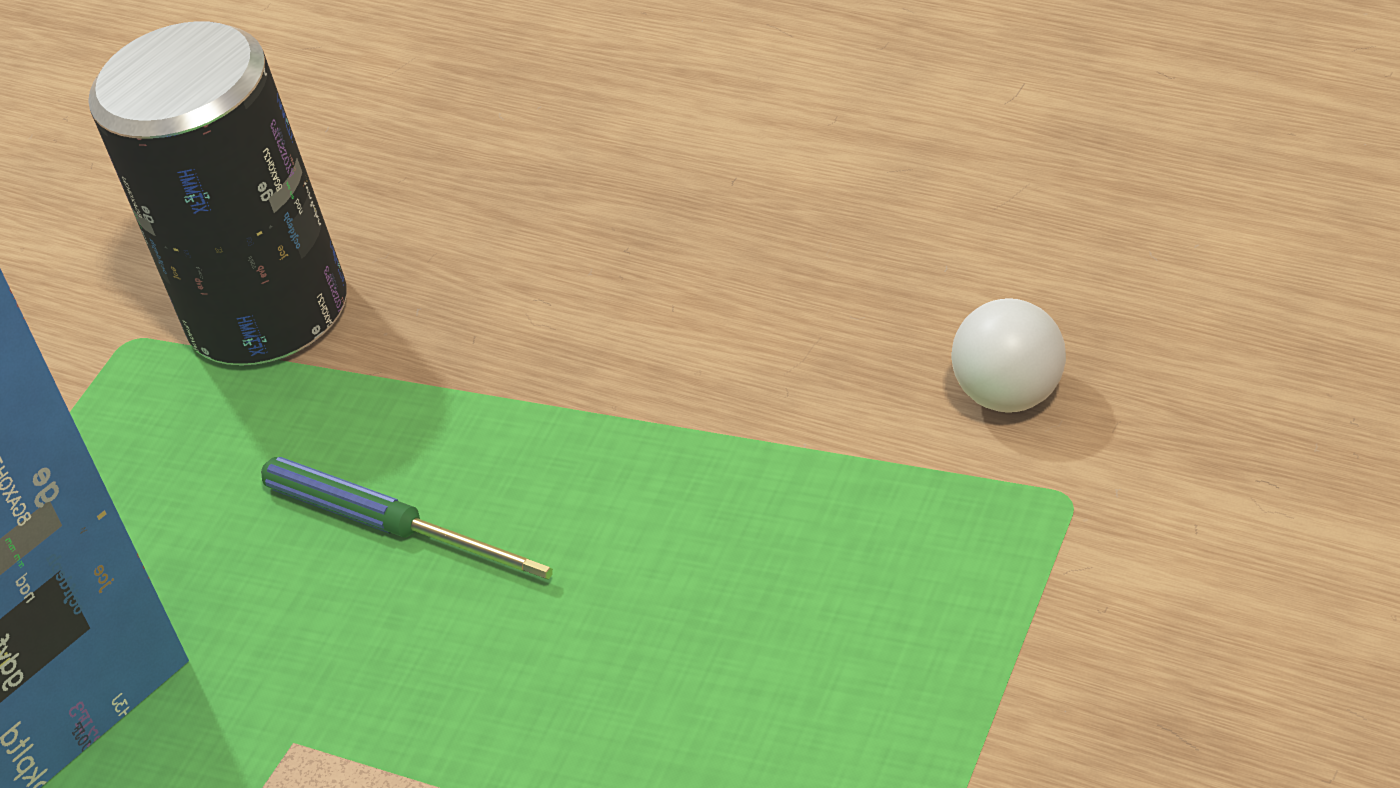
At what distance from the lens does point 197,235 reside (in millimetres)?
955

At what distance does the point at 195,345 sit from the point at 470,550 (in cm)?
17.1

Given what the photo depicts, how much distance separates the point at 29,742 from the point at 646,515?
0.729 ft

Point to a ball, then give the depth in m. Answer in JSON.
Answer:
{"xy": [1008, 355], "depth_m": 0.890}

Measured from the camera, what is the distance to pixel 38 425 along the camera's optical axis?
0.808 meters

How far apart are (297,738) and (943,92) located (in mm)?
382

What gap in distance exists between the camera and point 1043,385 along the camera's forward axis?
897 mm

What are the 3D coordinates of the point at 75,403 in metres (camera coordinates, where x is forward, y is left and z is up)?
(1.009, 0.243, -0.004)

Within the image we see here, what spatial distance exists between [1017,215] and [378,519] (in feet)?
0.888

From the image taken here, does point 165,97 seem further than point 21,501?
Yes

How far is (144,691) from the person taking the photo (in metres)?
0.889

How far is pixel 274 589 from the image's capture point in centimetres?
91.8

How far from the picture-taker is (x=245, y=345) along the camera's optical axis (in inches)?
39.11

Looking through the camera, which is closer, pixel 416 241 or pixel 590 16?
pixel 416 241

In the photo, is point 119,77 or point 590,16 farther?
point 590,16

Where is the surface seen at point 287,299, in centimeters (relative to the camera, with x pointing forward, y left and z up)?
(98.5, 15.7, 3.6)

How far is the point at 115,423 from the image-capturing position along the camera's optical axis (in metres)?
0.996

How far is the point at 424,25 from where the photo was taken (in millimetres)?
1151
